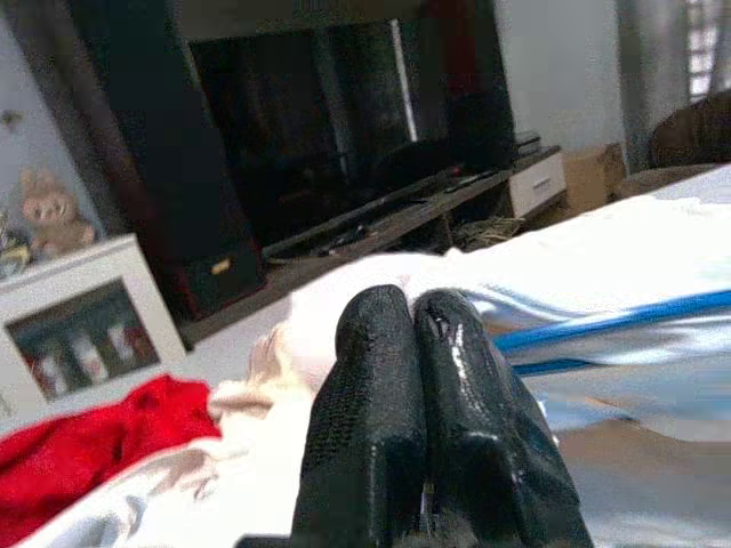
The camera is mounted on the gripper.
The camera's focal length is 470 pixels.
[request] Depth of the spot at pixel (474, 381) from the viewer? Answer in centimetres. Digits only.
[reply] 6.4
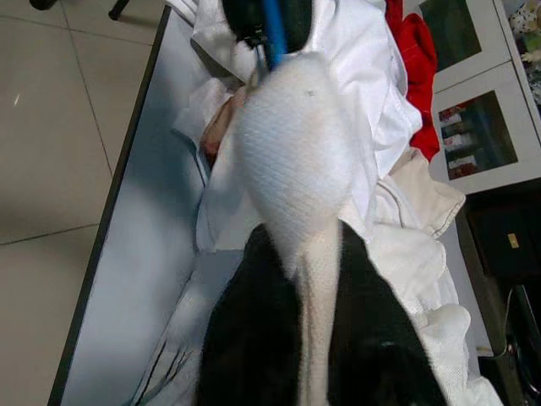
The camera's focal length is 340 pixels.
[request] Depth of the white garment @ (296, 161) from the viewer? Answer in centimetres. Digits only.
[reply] 5.8
